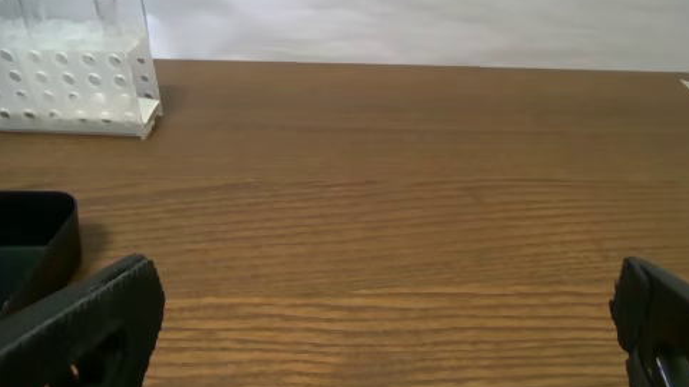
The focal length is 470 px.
How far apart sideways are the gripper tips and the black tray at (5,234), and in what direction? In centimetres, please.
Left: 26.5 cm.
How far in front of the end effector tip, along its axis, is the black tray? In centimetres, please.
About 13.8 cm.
